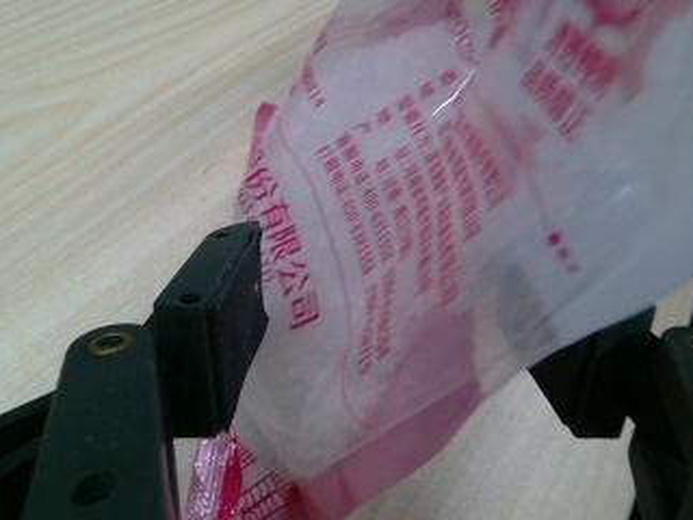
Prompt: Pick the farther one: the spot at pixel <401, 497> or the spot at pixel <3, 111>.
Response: the spot at pixel <3, 111>

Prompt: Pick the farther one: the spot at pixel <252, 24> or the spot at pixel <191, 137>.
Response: the spot at pixel <252, 24>

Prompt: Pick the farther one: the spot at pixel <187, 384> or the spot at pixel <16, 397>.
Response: the spot at pixel <16, 397>

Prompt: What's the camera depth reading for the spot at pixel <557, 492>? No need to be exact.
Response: 136mm

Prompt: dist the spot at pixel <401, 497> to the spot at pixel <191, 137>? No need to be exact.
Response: 150mm

